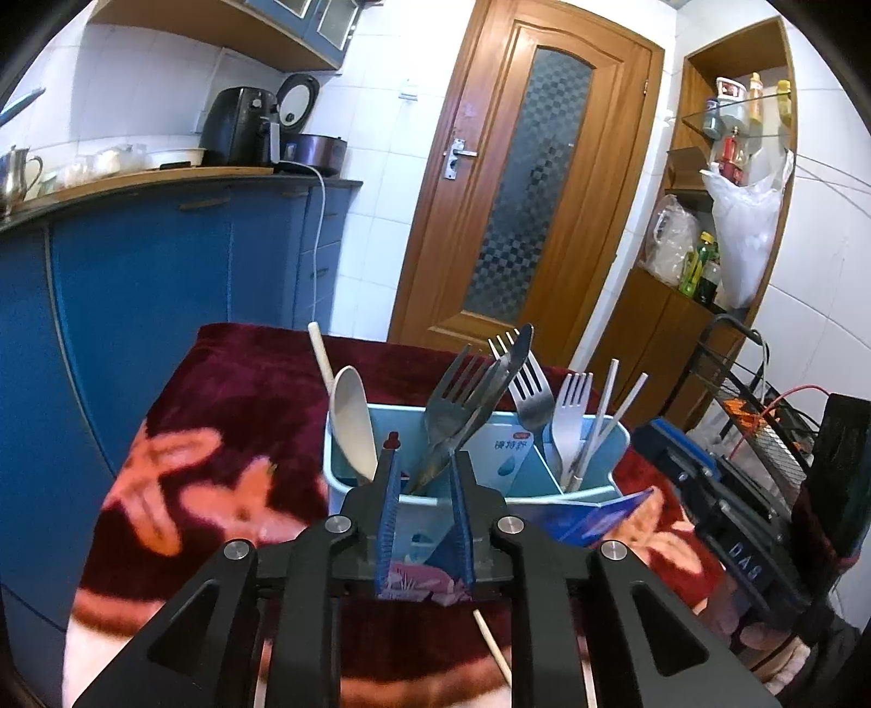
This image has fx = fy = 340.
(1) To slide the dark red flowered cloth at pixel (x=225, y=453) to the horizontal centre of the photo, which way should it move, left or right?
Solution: right
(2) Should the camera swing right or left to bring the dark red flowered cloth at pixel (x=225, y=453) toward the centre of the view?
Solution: left
